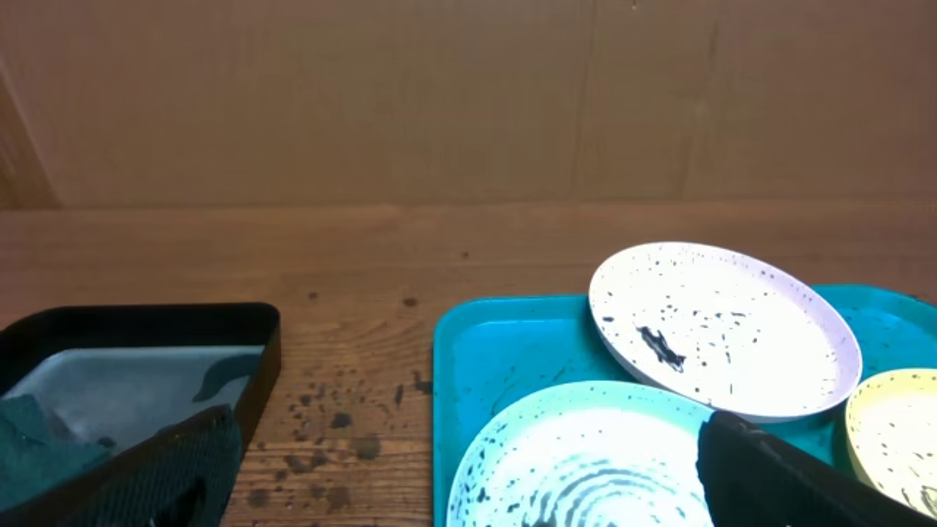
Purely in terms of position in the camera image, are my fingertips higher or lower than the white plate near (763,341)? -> lower
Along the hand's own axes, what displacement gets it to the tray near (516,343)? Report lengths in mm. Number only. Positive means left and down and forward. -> (-36, 145, 234)
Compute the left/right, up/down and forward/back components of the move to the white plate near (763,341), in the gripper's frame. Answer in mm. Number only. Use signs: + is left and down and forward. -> (-221, 136, 223)
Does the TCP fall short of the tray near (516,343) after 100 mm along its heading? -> yes
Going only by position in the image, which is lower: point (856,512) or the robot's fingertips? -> point (856,512)
